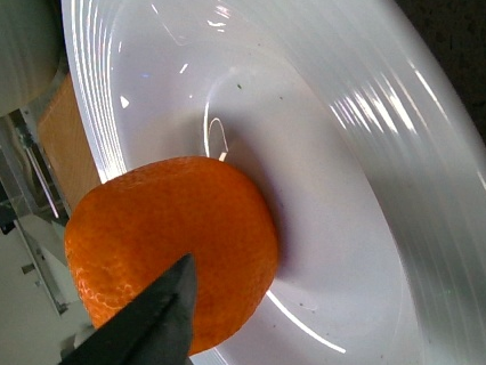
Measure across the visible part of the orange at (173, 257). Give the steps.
True size ≈ 6.5 cm
Edge pixels: (80, 294), (272, 220)
Size in the image = √((272 - 80)² + (294 - 220)²) = 206 px
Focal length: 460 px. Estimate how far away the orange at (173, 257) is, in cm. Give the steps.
Distance = focal length · true size / size in the image = 460 · 6.5 / 206 = 14.5 cm
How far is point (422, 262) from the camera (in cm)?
7.8
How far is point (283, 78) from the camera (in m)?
0.131
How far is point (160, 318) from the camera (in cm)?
7.8
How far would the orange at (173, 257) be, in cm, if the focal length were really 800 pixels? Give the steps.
Distance = focal length · true size / size in the image = 800 · 6.5 / 206 = 25.2 cm
